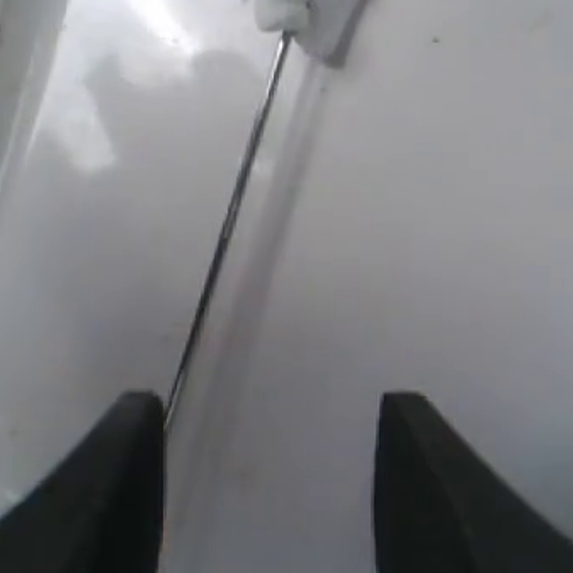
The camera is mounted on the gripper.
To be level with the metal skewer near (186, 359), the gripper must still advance 2.7 inches.
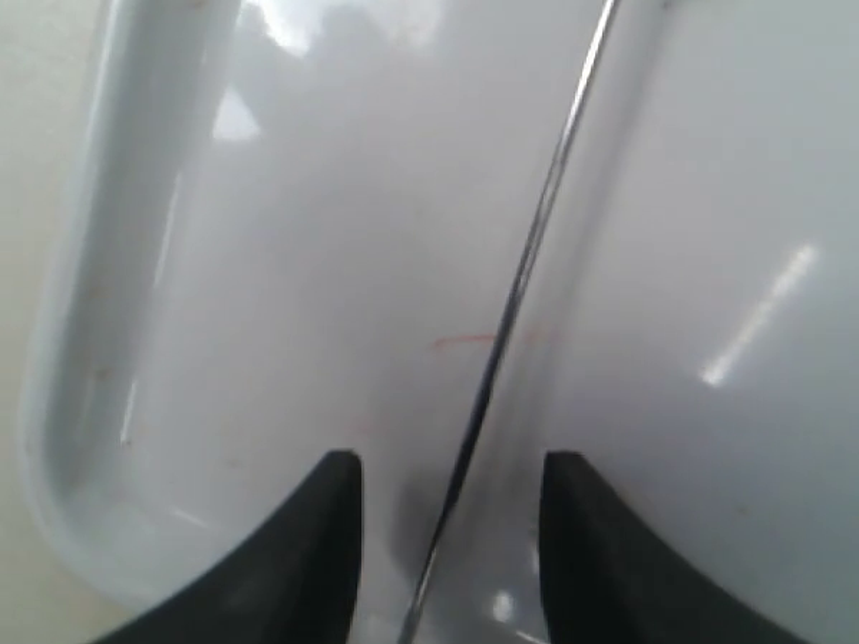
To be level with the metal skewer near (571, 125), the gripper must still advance 0.8 inches.
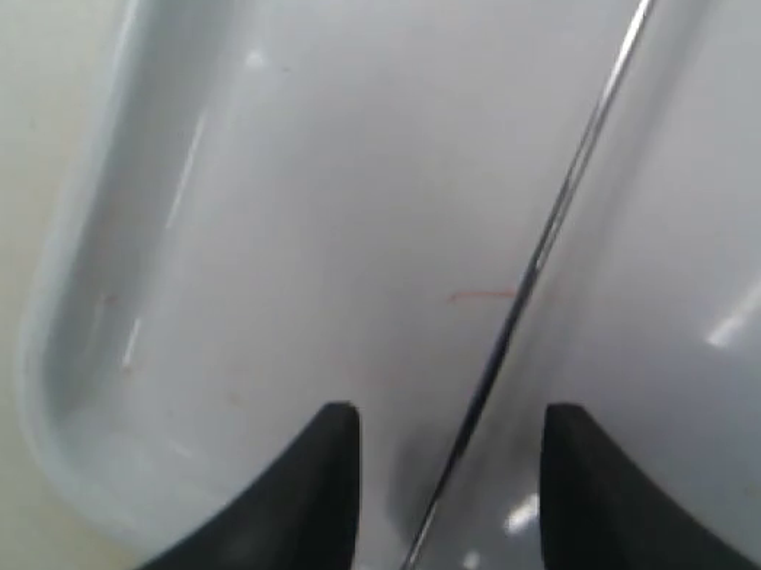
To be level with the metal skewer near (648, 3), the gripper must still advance 0.8 inches.
